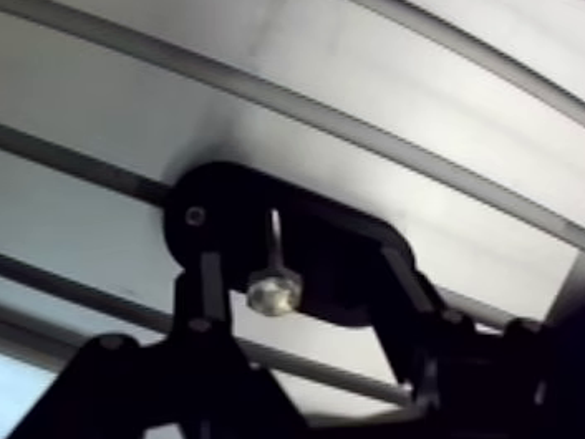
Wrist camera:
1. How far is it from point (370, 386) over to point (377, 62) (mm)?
142 mm
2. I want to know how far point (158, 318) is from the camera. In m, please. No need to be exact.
0.25 m
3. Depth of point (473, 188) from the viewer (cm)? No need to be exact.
26 cm
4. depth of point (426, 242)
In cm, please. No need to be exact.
26 cm
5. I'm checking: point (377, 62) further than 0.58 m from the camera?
nope
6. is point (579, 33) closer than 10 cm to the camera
nope
